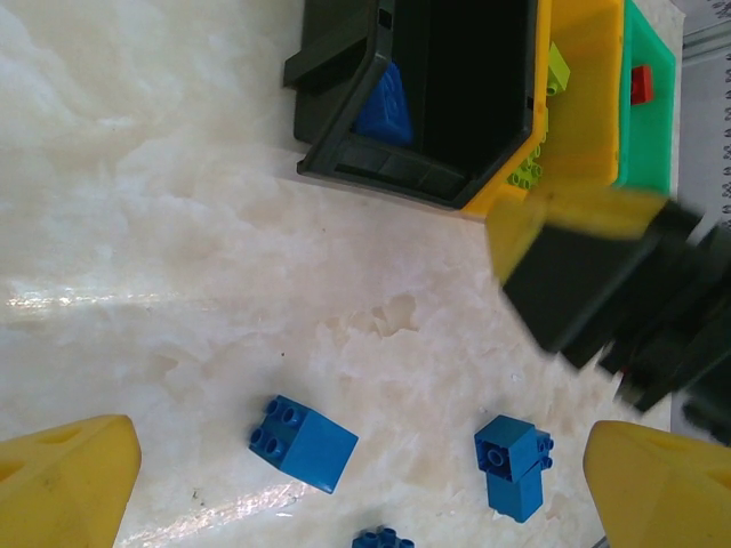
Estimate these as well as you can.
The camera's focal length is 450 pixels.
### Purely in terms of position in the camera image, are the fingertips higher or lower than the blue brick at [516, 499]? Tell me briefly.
The fingertips are higher in the camera image.

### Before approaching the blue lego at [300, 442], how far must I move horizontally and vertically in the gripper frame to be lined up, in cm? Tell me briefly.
You'd move 2.9 centimetres to the left and 9.5 centimetres down.

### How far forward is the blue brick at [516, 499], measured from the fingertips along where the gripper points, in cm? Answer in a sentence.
Projected onto the approach axis, the distance from the fingertips to the blue brick at [516, 499] comes to 17.0 centimetres.

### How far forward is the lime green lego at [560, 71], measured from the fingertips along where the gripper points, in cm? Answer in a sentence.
Projected onto the approach axis, the distance from the fingertips to the lime green lego at [560, 71] comes to 29.6 centimetres.

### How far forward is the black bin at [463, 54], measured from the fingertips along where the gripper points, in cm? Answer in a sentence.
Projected onto the approach axis, the distance from the fingertips to the black bin at [463, 54] comes to 25.2 centimetres.

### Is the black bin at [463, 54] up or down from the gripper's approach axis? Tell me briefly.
Go up.

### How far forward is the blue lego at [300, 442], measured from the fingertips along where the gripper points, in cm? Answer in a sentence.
Projected onto the approach axis, the distance from the fingertips to the blue lego at [300, 442] comes to 9.1 centimetres.

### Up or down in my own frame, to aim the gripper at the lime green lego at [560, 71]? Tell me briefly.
It's up in the gripper's frame.

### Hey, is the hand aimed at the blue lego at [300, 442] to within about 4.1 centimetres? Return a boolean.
False

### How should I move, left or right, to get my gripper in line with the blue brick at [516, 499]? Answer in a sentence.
The lateral correction needed for the blue brick at [516, 499] is to the right.

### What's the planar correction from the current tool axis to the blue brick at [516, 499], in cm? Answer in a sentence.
It's 12.3 centimetres to the right and 23.8 centimetres down in the gripper's frame.

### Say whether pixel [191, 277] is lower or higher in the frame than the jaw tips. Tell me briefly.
Pixel [191, 277] is higher in the frame.

